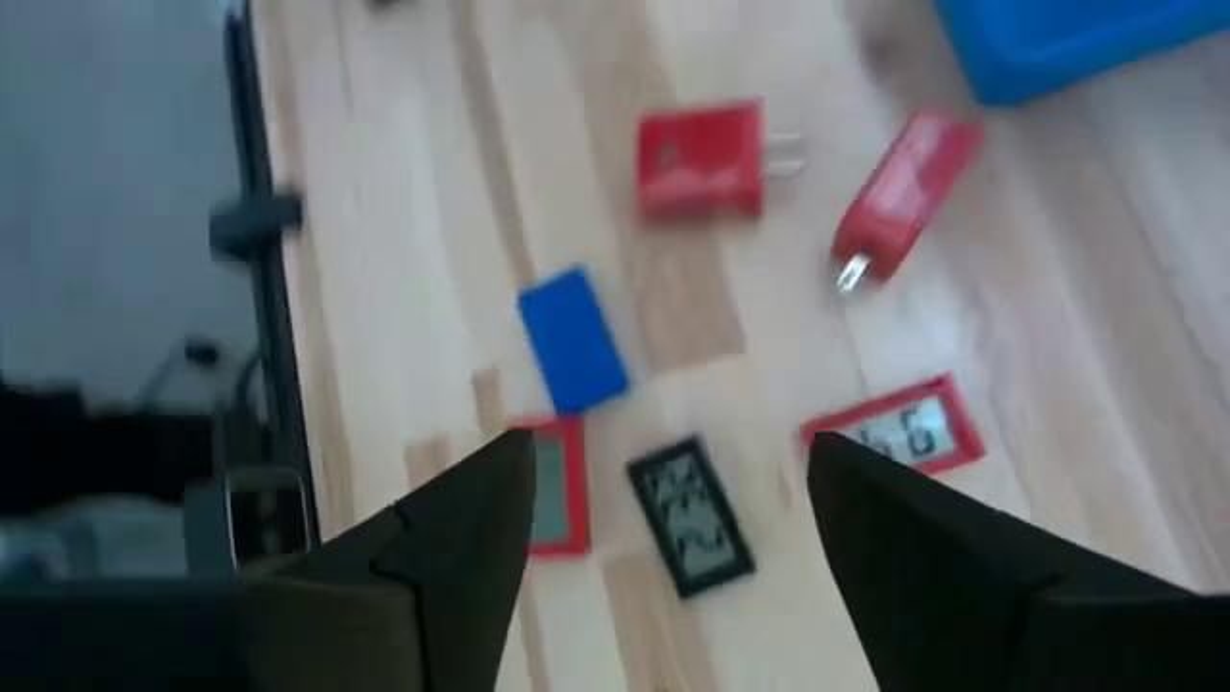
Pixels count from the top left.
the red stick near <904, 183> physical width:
2.7 cm
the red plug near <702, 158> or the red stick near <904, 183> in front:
the red stick
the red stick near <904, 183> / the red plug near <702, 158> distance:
8.4 cm
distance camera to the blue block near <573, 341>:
28.3 cm
